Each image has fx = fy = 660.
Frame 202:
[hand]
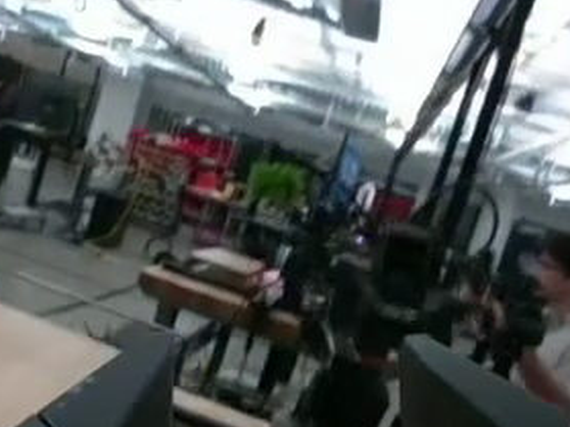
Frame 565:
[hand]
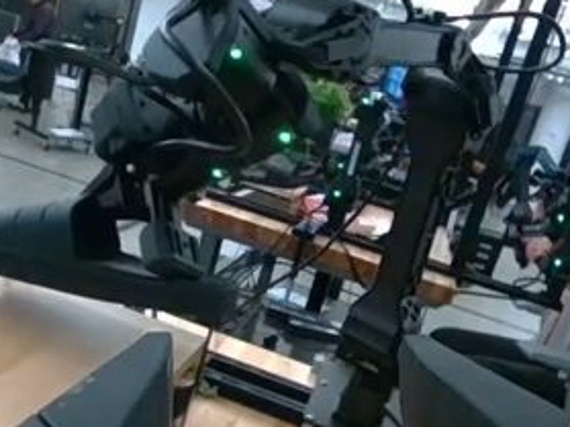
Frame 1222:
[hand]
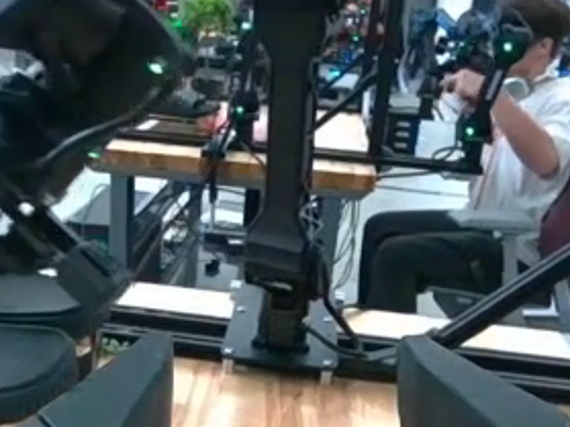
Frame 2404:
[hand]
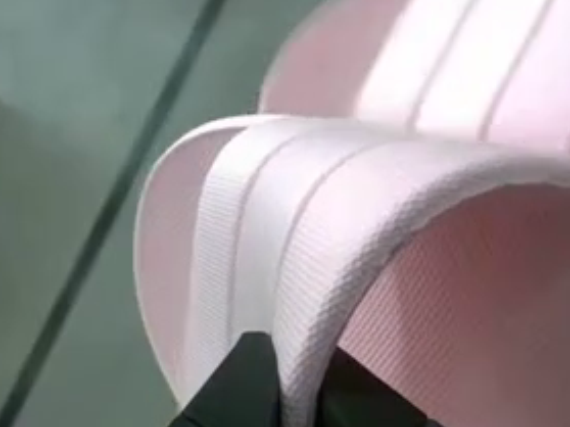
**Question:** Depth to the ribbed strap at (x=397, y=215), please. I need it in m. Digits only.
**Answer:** 0.09

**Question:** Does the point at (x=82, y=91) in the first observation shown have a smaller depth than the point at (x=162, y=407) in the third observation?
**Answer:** nope

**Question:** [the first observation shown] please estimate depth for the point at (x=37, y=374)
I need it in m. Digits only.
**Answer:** 0.47

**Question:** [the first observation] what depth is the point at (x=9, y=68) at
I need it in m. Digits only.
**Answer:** 5.27

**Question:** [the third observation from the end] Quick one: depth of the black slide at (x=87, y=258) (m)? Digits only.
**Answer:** 0.49

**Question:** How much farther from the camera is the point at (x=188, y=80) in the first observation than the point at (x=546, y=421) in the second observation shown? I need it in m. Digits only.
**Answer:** 5.21

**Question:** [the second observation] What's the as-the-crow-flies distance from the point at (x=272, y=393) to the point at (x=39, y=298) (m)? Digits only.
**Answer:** 0.35

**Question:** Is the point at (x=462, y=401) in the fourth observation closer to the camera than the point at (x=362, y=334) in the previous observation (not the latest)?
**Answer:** yep

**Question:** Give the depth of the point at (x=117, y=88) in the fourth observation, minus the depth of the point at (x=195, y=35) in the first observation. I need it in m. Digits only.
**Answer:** -3.16

